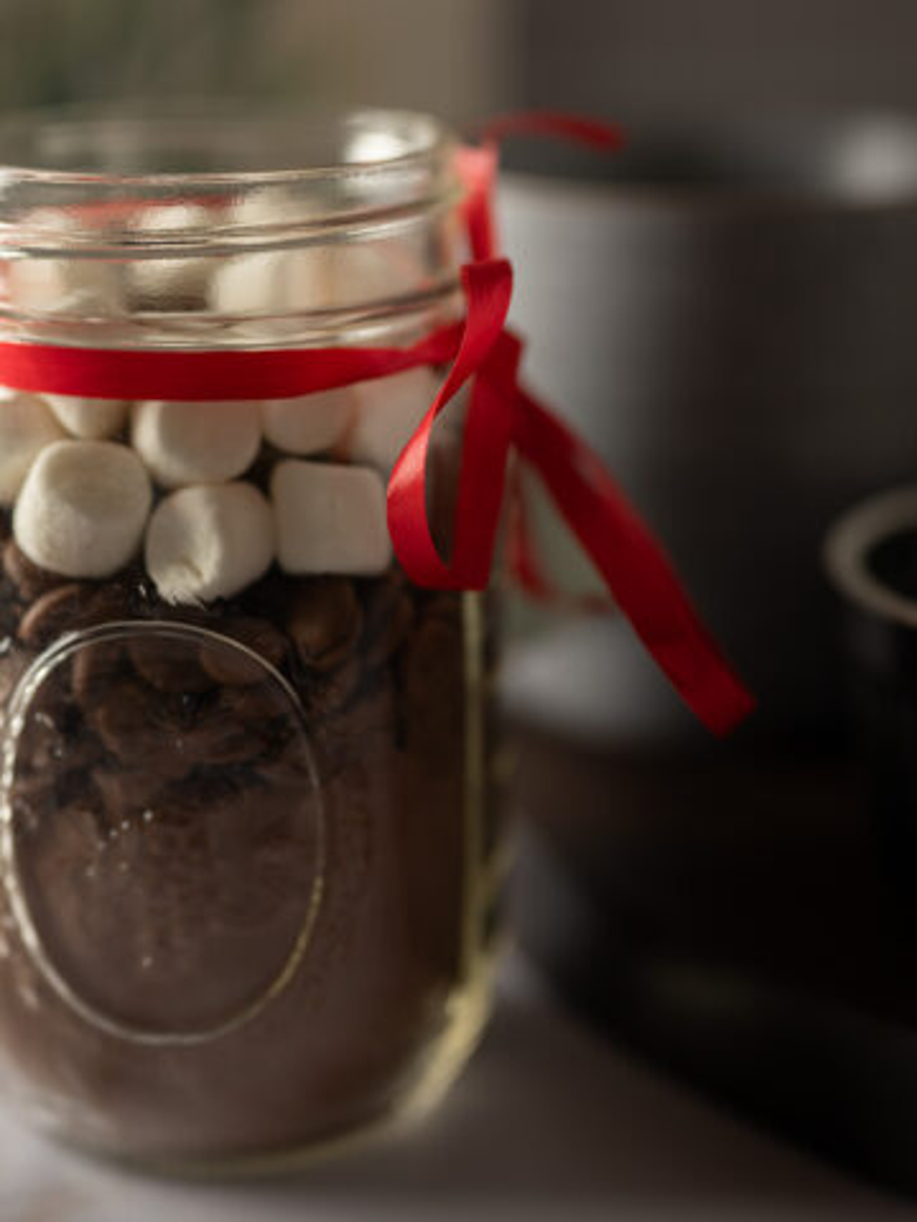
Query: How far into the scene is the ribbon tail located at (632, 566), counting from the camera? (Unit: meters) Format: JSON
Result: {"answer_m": 0.294}
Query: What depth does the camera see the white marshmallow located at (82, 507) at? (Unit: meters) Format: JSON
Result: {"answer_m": 0.269}
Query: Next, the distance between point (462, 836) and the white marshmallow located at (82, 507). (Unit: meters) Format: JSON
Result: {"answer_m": 0.071}
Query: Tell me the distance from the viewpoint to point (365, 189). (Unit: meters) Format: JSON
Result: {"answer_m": 0.277}
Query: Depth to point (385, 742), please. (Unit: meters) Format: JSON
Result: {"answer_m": 0.287}
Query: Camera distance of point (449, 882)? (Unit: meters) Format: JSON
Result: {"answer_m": 0.307}
